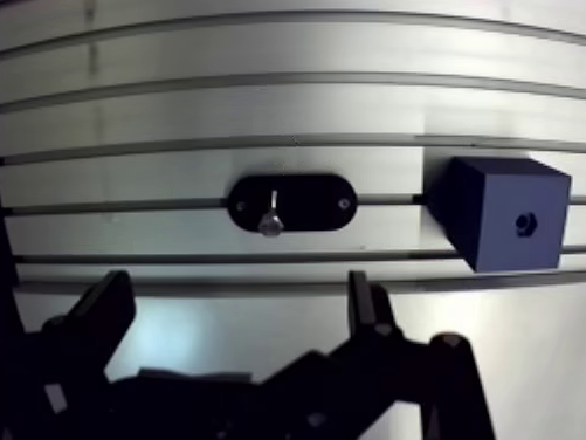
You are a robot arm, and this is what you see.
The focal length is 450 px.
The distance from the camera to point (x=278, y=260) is 39 centimeters.
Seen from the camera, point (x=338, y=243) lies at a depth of 38 centimeters.
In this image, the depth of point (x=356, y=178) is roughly 36 centimeters.
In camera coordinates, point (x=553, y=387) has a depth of 41 centimeters.
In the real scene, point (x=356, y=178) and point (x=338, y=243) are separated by 6 centimeters, point to point.
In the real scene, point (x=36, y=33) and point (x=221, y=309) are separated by 30 centimeters, point to point.
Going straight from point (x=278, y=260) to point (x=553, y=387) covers 34 centimeters.
